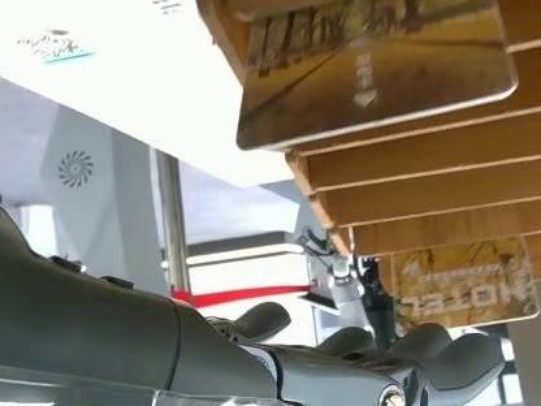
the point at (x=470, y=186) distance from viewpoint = 0.18 metres
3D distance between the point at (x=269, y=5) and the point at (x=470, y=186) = 0.09 metres
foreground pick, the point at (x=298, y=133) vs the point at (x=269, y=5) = The point at (x=298, y=133)
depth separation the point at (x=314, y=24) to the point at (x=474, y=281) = 0.08 metres
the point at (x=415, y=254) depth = 0.21 metres
